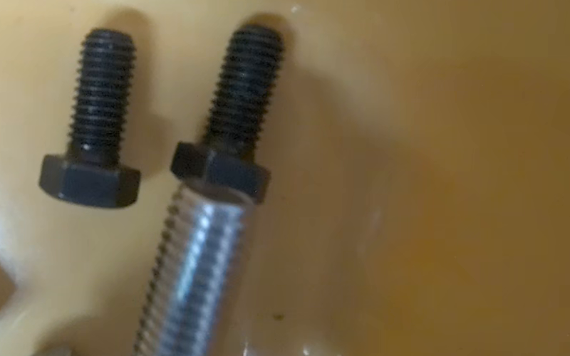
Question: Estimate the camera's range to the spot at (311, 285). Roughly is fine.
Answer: 0.12 m.

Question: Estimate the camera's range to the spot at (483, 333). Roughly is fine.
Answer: 0.10 m.

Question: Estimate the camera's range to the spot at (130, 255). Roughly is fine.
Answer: 0.11 m.

